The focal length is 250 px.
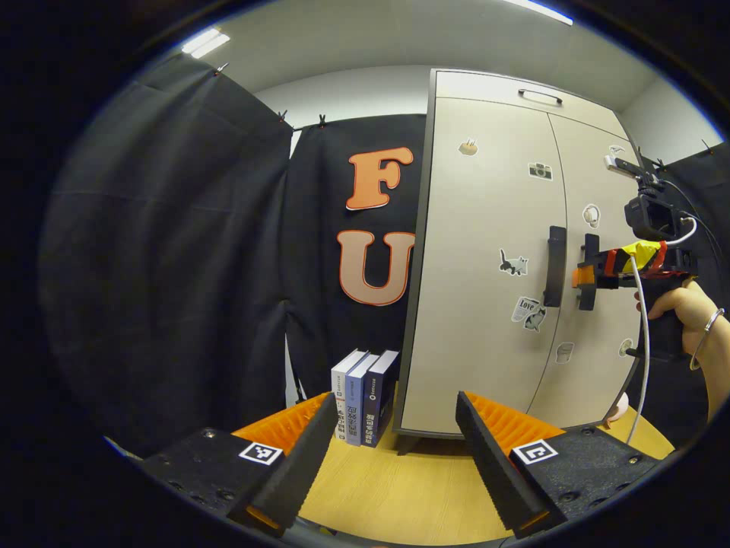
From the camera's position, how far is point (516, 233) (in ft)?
1.121

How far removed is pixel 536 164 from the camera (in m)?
0.323

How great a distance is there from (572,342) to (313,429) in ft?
1.462

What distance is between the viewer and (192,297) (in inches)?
25.05

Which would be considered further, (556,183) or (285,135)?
(285,135)

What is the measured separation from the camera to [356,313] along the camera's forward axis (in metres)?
0.968

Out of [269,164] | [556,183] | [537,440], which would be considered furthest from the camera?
[269,164]

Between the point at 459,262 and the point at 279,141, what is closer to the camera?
the point at 459,262

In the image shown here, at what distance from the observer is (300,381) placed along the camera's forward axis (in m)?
1.052

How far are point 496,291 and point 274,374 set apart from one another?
1.004 m

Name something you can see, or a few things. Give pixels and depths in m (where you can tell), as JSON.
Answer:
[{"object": "shut shoe cabinet", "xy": [491, 304], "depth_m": 0.358}, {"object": "wooden table", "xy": [401, 495]}]

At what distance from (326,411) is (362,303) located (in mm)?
832

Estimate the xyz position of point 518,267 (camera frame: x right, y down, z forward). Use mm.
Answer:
(251, -13, 342)

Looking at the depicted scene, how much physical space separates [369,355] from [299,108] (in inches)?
55.70

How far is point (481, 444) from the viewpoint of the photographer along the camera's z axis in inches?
3.05

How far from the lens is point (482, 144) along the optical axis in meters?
0.355

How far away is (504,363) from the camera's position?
1.146ft

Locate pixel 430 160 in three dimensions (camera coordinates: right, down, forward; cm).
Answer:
(11.2, -23.5, 38.4)
